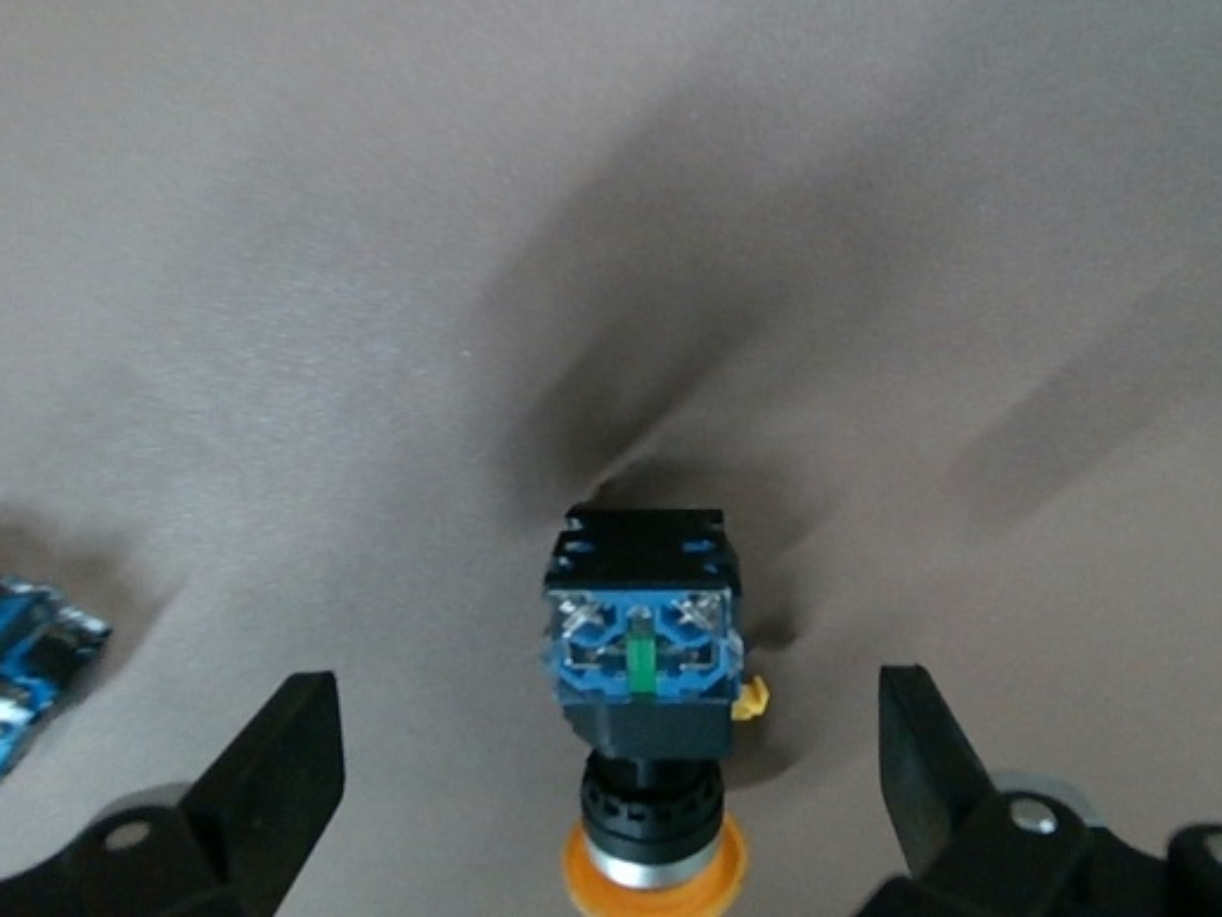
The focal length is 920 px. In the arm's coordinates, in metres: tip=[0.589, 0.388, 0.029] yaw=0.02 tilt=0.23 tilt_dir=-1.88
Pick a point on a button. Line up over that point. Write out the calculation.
Button: at (645, 693)
Going straight down, the gripper lands at: (611, 682)
Offset right in the picture ≈ 0.006 m
Offset up in the picture ≈ -0.002 m
Picture right, in the arm's axes = (cos(yaw), sin(yaw)) = (cos(0.02), sin(0.02)) = (1.000, 0.020)
Picture up, in the arm's axes = (-sin(yaw), cos(yaw)) = (-0.020, 1.000)
Move = offset right × picture right + offset up × picture up = 0.006 × (1.000, 0.020) + (-0.002) × (-0.020, 1.000) = (0.006, -0.002) m
New position = tip + move = (0.589, 0.388) + (0.006, -0.002) = (0.595, 0.386) m
Length of the move = √(0.006² + (-0.002)²) = 0.006 m
Lined up before the move (within 0.02 m)? 0.006 < 0.02, so yes
